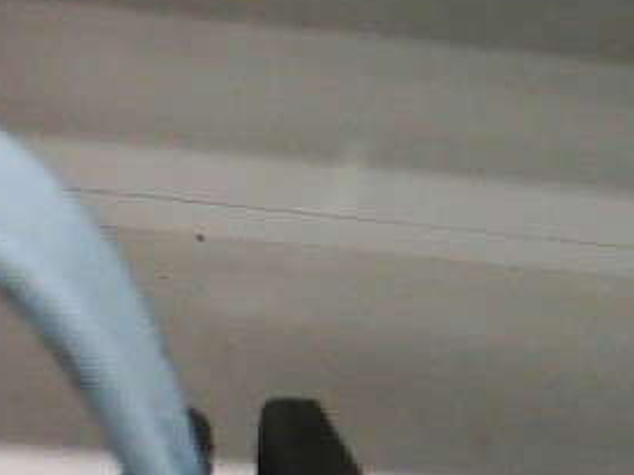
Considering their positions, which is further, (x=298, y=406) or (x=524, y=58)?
(x=524, y=58)

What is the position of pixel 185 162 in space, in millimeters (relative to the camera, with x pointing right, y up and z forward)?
(-73, 42, 633)

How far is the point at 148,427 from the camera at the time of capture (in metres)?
0.088

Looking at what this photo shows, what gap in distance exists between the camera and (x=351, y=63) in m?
0.612

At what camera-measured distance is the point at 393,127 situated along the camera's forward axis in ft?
2.073

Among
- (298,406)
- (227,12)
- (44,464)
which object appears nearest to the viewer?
(298,406)

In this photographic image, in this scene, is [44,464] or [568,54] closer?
[44,464]

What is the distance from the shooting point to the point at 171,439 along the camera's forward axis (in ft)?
0.328

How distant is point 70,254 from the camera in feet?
0.284

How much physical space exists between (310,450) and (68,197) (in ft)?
0.105

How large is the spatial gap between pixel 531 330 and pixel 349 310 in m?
0.096

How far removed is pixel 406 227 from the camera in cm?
66.2

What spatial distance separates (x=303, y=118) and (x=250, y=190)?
0.173ft

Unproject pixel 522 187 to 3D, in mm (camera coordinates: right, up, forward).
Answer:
(116, 28, 655)

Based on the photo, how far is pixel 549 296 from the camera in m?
0.636

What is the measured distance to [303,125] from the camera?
627 mm

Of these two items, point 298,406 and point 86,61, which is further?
point 86,61

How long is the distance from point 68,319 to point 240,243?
0.530 metres

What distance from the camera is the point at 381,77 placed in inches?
24.29

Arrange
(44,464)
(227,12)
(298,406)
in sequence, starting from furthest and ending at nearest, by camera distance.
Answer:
(227,12)
(44,464)
(298,406)

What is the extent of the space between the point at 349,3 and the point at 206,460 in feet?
1.696

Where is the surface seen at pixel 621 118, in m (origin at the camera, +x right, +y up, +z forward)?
(0.166, 0.066, 0.639)

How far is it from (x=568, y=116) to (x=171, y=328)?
0.839 ft
